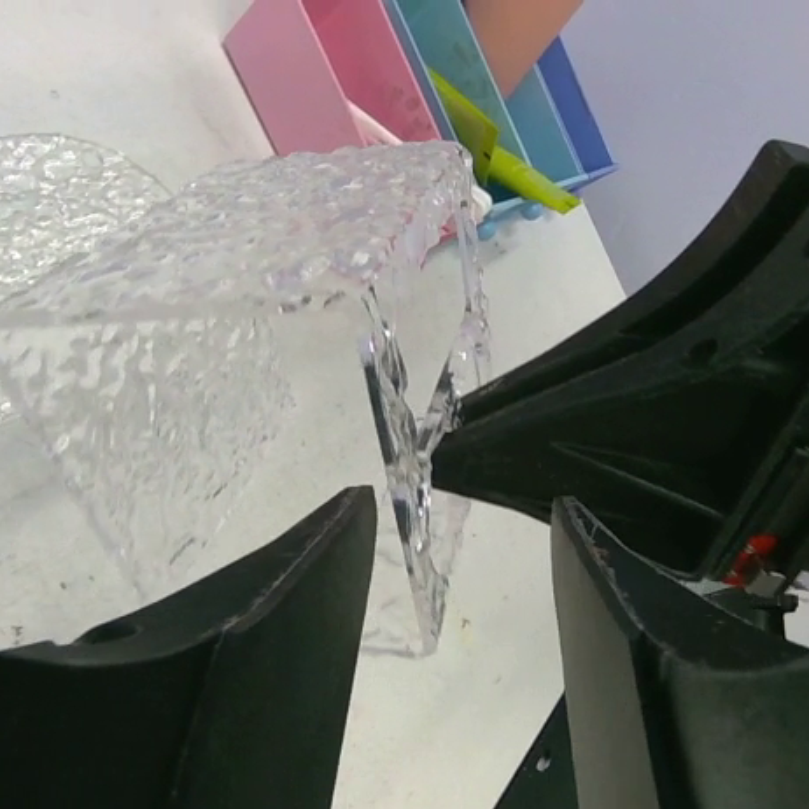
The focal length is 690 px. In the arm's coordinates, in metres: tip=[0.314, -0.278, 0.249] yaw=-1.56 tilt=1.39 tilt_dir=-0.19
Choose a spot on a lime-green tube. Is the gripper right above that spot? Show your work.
Lime-green tube: at (501, 158)
Spot straight below the gripper: (422, 517)
Offset right in the image ~ 0.177 m
Offset up in the image ~ 0.329 m
Image right, in the arm's axes = (cos(yaw), sin(yaw)) = (cos(-1.56), sin(-1.56)) = (0.011, -1.000)
Image up, in the arm's axes = (-sin(yaw), cos(yaw)) = (1.000, 0.011)
Move = offset right * image right + offset up * image up = 0.177 * (0.011, -1.000) + 0.329 * (1.000, 0.011) = (0.331, -0.173) m
Goal = tip + move = (0.314, -0.278) + (0.331, -0.173) = (0.645, -0.451) m
Length of the move = sqrt(0.331**2 + (-0.173)**2) = 0.373 m
Lined up (within 0.02 m)? 0.373 >= 0.02, so no
